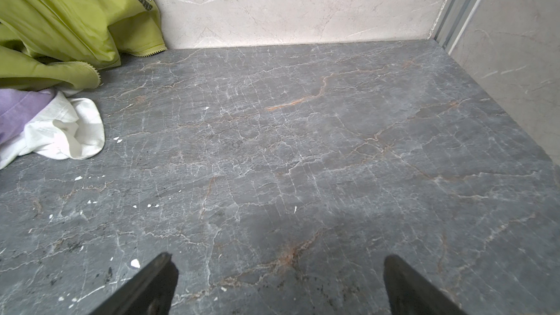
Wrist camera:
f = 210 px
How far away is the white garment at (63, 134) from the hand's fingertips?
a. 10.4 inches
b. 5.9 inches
a.
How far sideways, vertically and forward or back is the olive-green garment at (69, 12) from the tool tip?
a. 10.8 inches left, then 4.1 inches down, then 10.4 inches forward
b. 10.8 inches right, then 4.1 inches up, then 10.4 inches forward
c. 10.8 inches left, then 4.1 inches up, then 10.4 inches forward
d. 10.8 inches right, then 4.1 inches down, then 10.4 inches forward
c.
